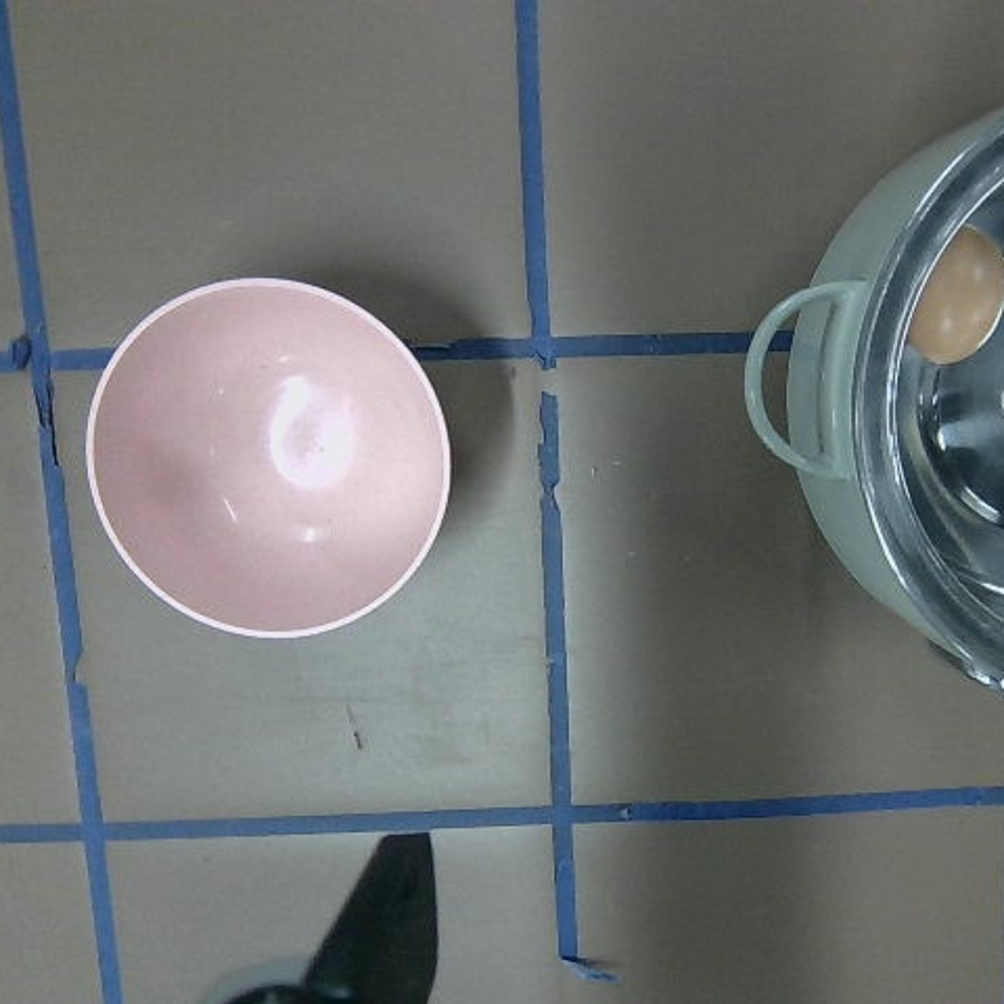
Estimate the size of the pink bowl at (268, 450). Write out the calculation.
True size: about 14.8 cm
Edge pixels: (267, 279), (267, 636)
Size in pixels = 636 - 279 = 357 px
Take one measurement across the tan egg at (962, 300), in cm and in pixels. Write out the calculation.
True size: about 5.3 cm
Edge pixels: (932, 361), (992, 241)
Size in pixels = sqrt((992 - 932)^2 + (361 - 241)^2) = 134 px
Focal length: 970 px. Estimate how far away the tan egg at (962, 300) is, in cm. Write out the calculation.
Distance = focal length * true size / size in pixels = 970 * 5.3 / 134 = 38.4 cm
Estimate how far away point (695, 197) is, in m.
0.459
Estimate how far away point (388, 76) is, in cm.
44.7
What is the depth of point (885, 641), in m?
0.493
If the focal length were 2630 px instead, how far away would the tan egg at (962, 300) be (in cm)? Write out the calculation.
Distance = focal length * true size / size in pixels = 2630 * 5.3 / 134 = 104.0 cm
